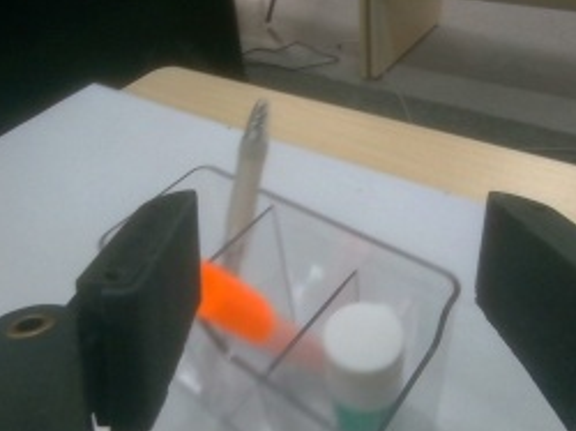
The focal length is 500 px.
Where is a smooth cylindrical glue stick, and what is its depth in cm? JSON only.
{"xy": [365, 328], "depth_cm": 16.0}
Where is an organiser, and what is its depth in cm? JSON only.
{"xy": [316, 266], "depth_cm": 21.6}
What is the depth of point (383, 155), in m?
0.427
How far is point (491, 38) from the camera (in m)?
2.036
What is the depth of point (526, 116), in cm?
159.7
